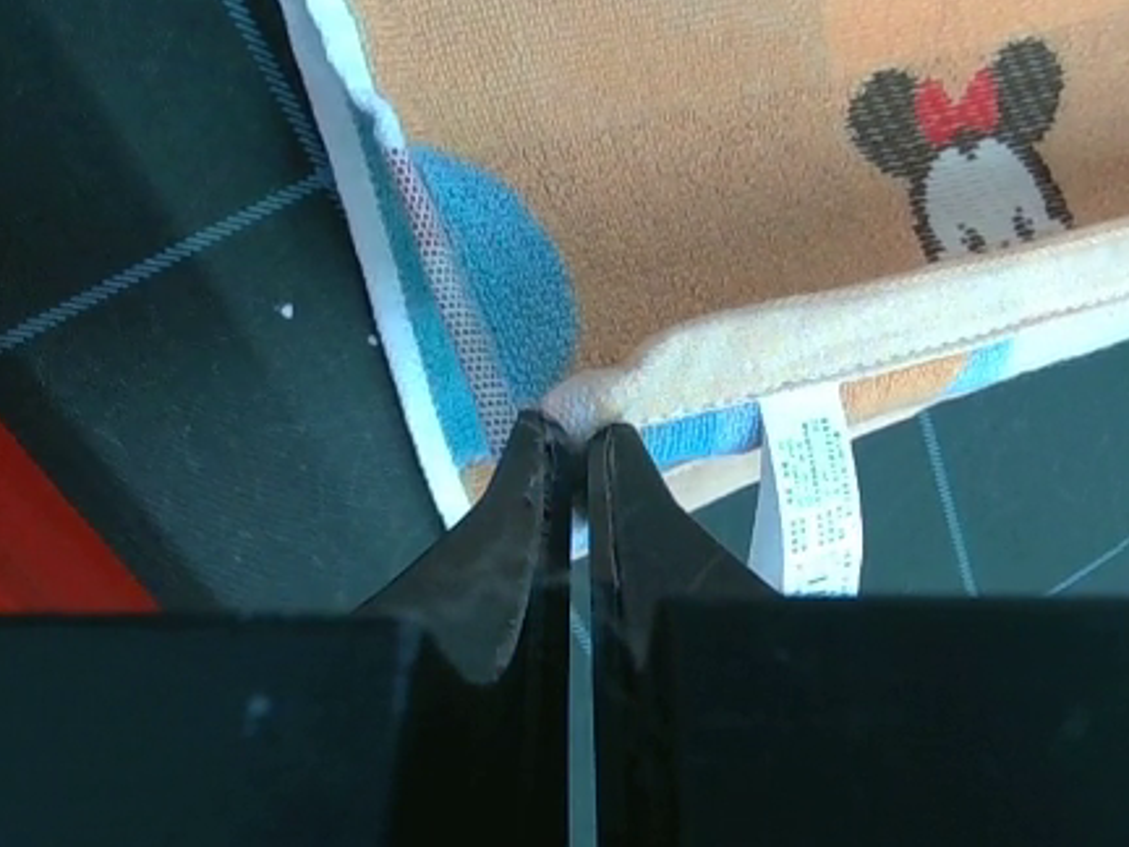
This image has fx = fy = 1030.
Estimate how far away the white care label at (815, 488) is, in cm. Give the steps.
Real size: about 1.6 cm
Edge pixels: (759, 488), (858, 488)
Apparent size = 858 - 759 = 99 px
Distance from the camera = focal length * real size / apparent size = 1030 * 1.6 / 99 = 16.6 cm
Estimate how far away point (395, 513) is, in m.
0.223
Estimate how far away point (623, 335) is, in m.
0.200
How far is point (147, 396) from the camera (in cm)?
19.4
